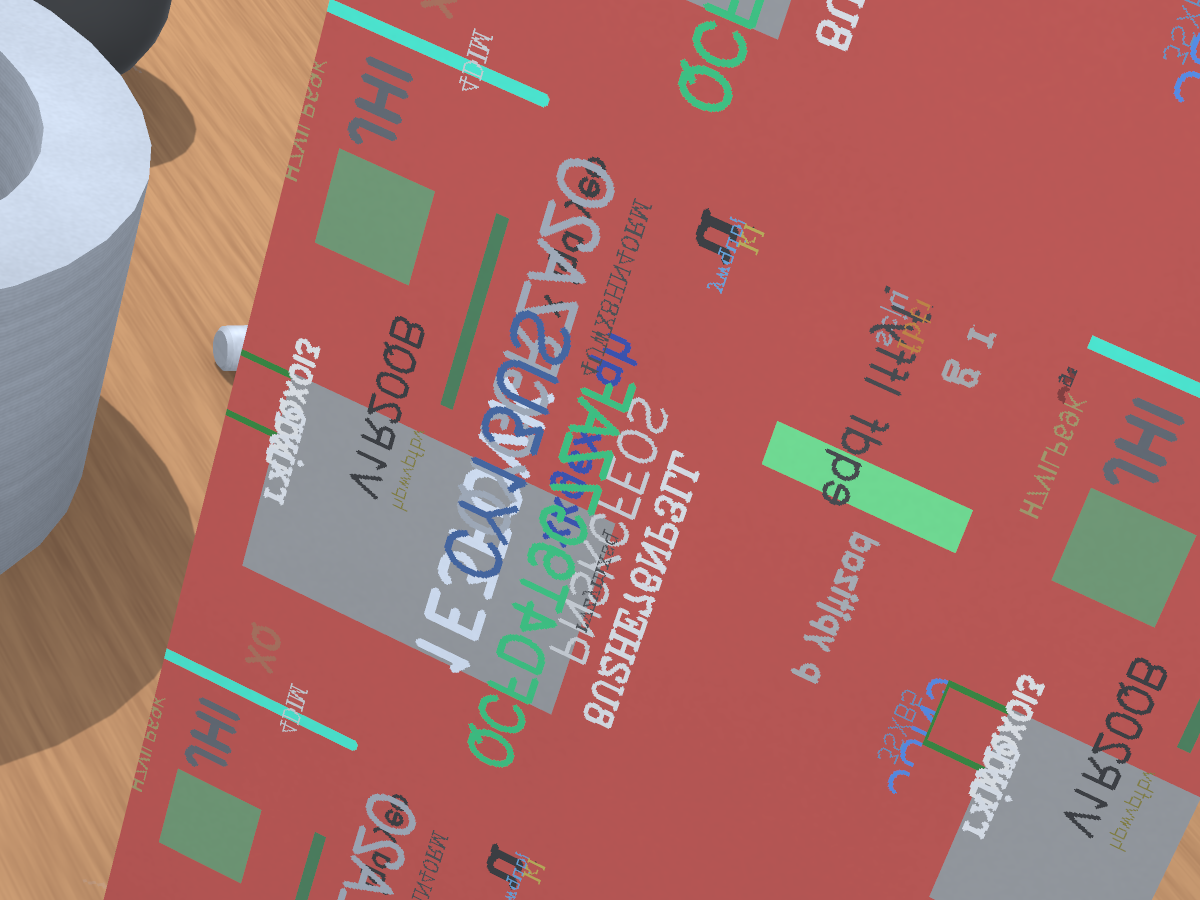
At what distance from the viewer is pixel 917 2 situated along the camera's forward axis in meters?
0.25

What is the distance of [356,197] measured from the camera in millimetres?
281

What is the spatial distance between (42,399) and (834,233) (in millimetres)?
170

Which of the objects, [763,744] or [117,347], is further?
[117,347]

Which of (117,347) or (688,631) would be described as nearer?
(688,631)

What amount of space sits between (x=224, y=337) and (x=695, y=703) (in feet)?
0.65

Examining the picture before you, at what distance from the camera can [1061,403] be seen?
0.26m

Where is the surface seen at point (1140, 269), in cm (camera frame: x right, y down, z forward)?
(4.3, -1.4, 25.6)

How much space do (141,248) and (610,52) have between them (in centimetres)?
24.5

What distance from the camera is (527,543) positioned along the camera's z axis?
0.949 ft

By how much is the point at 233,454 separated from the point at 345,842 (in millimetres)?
41

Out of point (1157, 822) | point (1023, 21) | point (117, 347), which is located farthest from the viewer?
point (117, 347)

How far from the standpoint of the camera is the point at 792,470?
0.28m

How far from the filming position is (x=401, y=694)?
302 millimetres

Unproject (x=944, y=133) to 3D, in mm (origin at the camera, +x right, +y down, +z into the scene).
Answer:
(27, -25, 258)

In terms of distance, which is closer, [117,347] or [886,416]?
[886,416]

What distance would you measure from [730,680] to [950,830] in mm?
23

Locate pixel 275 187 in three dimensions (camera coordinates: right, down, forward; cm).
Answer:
(-5.3, -4.3, 52.7)

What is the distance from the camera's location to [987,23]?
0.25m

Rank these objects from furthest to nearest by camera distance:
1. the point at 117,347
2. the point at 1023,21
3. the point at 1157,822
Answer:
the point at 117,347
the point at 1157,822
the point at 1023,21

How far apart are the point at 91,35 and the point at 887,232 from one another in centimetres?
27.3

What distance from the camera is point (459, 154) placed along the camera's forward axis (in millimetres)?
275

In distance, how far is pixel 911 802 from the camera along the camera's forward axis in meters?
0.29
